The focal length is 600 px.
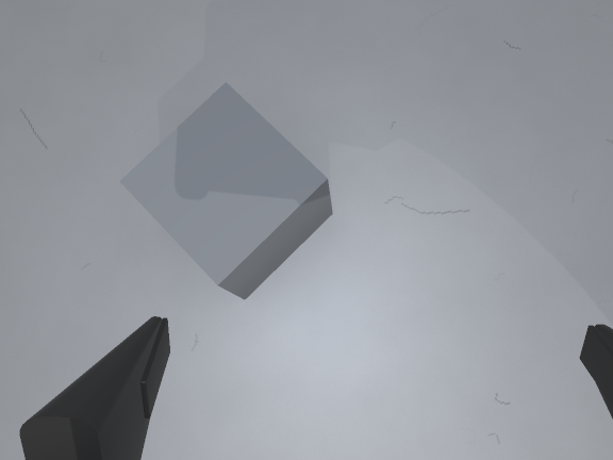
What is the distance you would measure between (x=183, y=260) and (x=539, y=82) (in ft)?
0.58

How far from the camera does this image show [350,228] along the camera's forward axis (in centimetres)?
26.2

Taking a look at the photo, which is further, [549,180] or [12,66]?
[12,66]

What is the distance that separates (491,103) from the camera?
0.27m

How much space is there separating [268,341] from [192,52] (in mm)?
140

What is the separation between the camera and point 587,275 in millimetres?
250

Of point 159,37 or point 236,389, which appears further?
point 159,37

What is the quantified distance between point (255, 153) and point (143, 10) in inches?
4.97

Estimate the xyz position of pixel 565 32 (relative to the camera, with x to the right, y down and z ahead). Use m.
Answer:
(0.117, -0.089, 0.273)

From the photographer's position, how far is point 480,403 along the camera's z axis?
0.24 m

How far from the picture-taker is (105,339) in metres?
0.26

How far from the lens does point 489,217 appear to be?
0.26 metres

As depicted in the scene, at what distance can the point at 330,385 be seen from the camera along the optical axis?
0.817ft

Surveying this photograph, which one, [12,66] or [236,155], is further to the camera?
[12,66]

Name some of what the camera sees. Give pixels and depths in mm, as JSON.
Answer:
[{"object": "cube", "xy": [232, 192], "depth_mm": 213}]

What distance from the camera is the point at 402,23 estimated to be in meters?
0.28

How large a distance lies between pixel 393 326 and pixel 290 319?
0.04m

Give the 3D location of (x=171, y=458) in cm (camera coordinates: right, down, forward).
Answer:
(-5.5, 9.4, 24.8)
